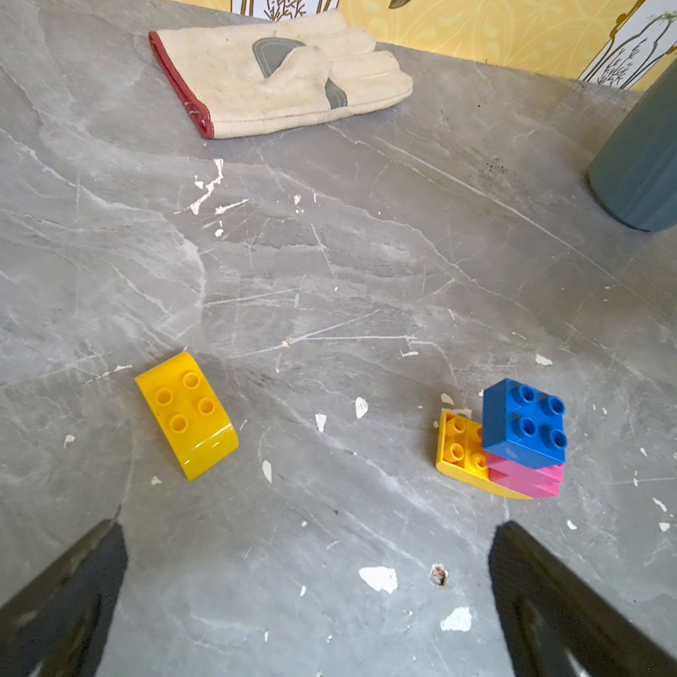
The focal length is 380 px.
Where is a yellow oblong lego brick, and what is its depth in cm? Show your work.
Pixel: (192, 417)
Edges: (162, 362), (216, 463)
Size in pixels = sqrt((216 - 162)^2 + (463 - 362)^2) = 115 px
True size: about 6.0 cm
Depth = focal length * true size / size in pixels = 380 * 6.0 / 115 = 19.8 cm
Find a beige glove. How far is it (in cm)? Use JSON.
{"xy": [259, 78], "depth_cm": 35.9}
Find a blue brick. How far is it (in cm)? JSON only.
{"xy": [522, 412], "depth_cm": 19.9}
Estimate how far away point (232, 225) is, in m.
0.289
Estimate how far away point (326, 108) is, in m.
0.360
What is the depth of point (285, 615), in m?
0.191
